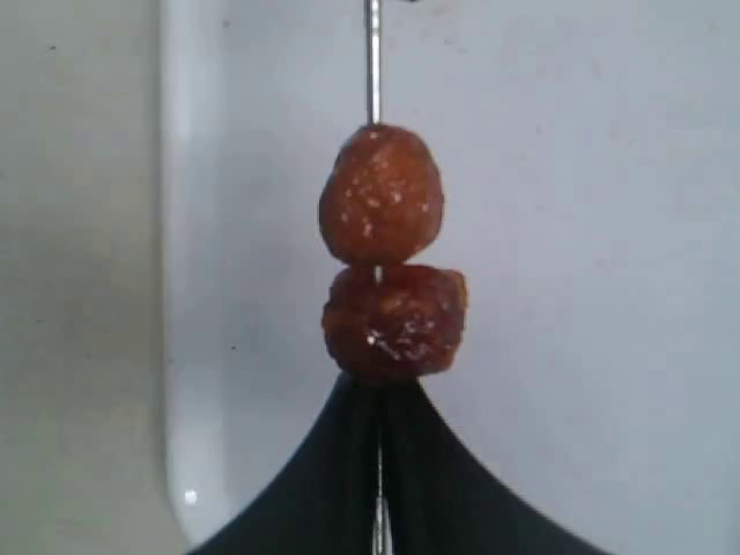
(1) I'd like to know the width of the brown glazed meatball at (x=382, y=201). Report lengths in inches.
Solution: 0.9
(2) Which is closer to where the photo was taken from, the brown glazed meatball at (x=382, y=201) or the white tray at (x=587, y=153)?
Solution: brown glazed meatball
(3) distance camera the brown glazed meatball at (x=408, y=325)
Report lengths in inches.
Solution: 3.9
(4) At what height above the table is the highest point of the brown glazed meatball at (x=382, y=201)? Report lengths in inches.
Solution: 2.2
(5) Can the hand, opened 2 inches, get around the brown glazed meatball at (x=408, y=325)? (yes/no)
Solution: Yes.
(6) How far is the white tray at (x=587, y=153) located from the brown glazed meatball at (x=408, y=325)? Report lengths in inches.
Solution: 2.5
